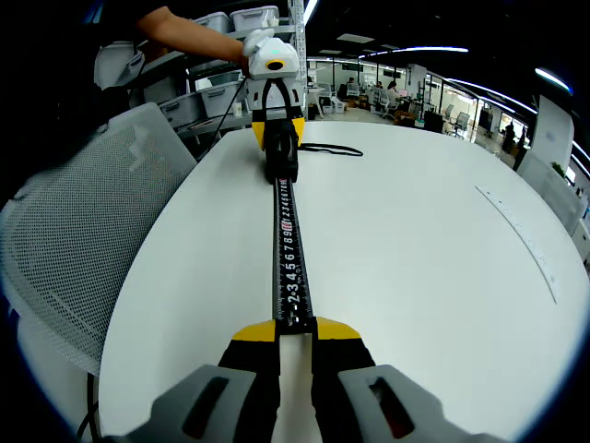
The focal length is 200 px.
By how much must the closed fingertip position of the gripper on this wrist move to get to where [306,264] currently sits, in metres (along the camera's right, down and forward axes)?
(0.003, -0.031, 0.042)

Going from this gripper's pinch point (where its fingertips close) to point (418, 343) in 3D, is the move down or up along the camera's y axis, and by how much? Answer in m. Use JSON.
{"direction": "down", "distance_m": 0.023}

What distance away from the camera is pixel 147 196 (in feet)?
0.841

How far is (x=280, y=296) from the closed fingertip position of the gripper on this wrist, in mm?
23

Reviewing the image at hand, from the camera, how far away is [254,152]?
1.248 ft

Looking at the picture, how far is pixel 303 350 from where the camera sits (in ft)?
0.371

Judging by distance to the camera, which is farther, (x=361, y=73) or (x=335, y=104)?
(x=361, y=73)

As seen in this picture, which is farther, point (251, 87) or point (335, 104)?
point (335, 104)

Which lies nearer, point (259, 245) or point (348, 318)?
point (348, 318)

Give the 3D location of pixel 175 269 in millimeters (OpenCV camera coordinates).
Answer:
(-123, 41, 165)

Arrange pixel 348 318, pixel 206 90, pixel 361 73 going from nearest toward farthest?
pixel 348 318 → pixel 206 90 → pixel 361 73

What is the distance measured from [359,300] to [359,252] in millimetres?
50

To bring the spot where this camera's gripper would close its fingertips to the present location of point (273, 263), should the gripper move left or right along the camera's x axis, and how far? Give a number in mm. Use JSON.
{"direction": "left", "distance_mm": 26}

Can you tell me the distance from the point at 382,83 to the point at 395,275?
663.6 cm

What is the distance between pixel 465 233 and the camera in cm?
18.1

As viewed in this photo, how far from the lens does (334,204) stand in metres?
0.229

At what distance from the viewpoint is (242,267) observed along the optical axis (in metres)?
0.167

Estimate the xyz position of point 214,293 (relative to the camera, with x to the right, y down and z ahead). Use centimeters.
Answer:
(-7.1, 5.5, 14.7)

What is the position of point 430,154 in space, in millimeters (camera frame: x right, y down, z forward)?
(328, -184, 377)

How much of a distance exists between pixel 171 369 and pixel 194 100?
5.017 ft

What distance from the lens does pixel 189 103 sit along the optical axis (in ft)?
3.286

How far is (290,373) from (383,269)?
4.45 inches

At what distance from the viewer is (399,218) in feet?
0.675

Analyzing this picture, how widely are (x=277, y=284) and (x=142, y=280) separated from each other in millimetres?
151

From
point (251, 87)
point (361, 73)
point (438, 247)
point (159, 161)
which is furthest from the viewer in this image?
point (361, 73)

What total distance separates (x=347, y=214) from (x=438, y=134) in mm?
752

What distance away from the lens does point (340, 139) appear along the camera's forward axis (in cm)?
42.3
